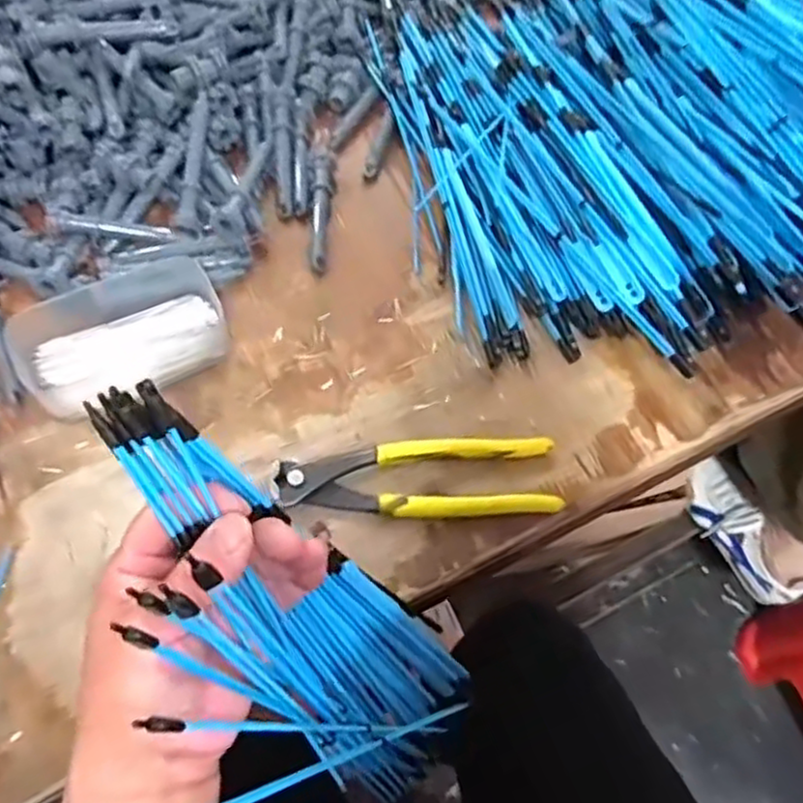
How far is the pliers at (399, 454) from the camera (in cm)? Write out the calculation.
Edges: (276, 496), (562, 497)
Actual size across the line of sight ≈ 16.6 cm
Size in the image = √((562 − 276)² + (497 − 496)²) = 286 px
Focal length ≈ 710 px
Depth = focal length × actual size ÷ size in the image = 710 × 16.6 ÷ 286 = 41.2 cm
